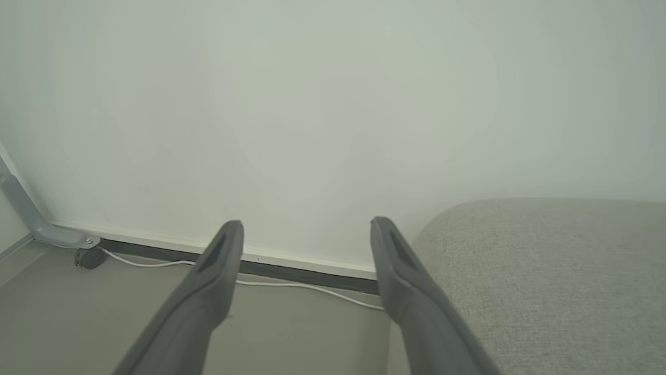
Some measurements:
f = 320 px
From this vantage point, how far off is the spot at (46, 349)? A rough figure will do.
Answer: From where the picture was taken, the spot at (46, 349) is about 573 millimetres away.
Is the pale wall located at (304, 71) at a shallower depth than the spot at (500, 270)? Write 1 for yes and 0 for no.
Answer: 0
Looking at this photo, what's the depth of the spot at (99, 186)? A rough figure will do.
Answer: From the lens, the spot at (99, 186) is about 716 millimetres away.
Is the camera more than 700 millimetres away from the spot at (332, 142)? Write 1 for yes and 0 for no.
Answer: 0
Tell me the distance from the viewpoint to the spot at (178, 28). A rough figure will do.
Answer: Seen from the camera, the spot at (178, 28) lies at a depth of 482 millimetres.
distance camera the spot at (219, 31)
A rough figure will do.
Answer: The z-distance from the camera to the spot at (219, 31) is 474 millimetres.
